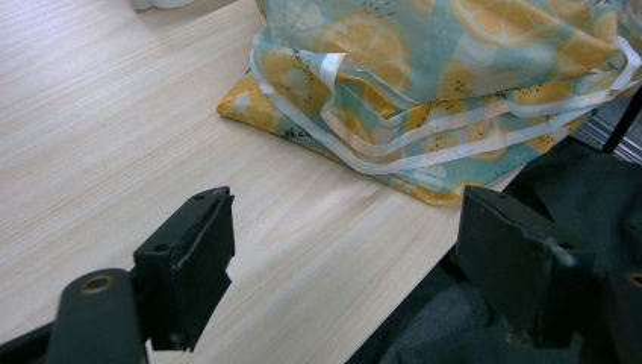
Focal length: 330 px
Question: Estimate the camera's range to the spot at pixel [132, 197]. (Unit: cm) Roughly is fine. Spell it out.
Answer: Seventeen centimetres

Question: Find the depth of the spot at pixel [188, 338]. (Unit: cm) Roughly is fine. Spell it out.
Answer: Seven centimetres

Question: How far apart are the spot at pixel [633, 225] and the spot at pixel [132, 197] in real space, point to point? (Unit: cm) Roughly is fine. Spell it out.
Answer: Thirty-four centimetres

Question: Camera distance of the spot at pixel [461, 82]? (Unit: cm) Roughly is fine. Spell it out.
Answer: Fifteen centimetres

